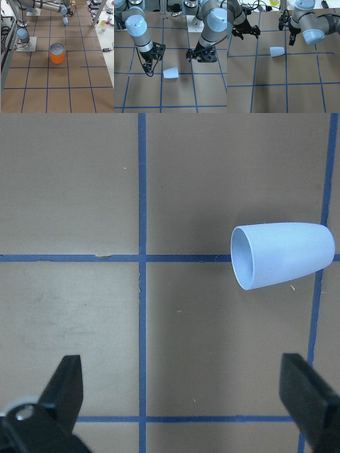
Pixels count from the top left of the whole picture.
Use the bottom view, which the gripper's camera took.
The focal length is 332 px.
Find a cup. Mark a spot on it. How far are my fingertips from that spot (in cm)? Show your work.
Where the fingertips would meet: pixel (180, 362), depth: about 15.9 cm
Cup: pixel (282, 255), depth: about 37.7 cm
Ahead = object depth - fingertip depth = 37.7 - 15.9 = 21.8 cm
Right of the fingertips: about 13.1 cm
Down from the fingertips: about -6.9 cm
Total distance = sqrt(ahead^2 + right^2 + down^2) = sqrt(21.8^2 + 13.1^2 + (-6.9)^2) = 26.4 cm
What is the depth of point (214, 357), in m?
0.477
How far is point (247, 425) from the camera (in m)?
0.497
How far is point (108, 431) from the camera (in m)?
0.500
